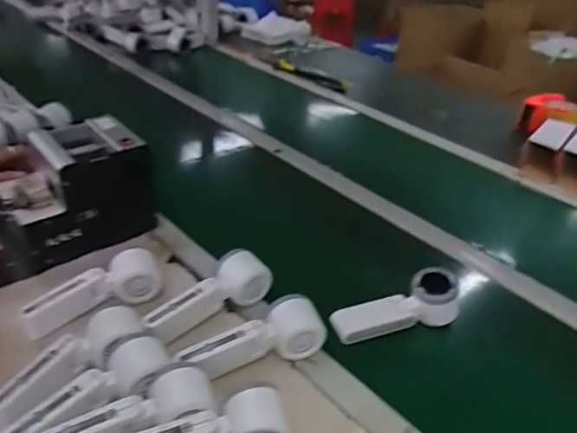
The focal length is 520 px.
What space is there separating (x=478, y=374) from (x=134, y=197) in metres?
0.571

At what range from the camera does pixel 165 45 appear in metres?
1.316

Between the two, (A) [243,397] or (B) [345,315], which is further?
(B) [345,315]

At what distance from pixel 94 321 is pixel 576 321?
25.21 inches

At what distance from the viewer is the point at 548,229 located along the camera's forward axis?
132.1cm

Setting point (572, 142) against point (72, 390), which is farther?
point (572, 142)

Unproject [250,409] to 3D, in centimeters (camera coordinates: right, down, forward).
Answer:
(-3.5, 18.0, 48.3)

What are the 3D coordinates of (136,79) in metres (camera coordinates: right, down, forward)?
(-0.389, -0.351, 1.326)

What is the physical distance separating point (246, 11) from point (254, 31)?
4.35 inches

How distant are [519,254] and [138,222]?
41.98 inches

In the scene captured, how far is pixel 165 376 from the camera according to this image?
50.2 centimetres

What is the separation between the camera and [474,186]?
1.307 m

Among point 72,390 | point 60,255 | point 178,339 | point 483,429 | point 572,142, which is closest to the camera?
point 72,390

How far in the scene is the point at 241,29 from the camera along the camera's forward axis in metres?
1.437

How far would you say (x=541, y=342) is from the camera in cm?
77.1

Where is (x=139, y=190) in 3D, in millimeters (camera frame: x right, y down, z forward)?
(-199, -34, 689)

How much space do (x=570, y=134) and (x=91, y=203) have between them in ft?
3.007

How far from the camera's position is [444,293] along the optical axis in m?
0.639

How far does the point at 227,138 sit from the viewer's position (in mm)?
1308

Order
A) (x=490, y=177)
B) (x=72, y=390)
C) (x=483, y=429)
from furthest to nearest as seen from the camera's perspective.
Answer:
1. (x=490, y=177)
2. (x=483, y=429)
3. (x=72, y=390)

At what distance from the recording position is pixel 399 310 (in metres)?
0.641

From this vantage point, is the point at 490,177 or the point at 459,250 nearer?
the point at 459,250

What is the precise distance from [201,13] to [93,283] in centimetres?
98.6
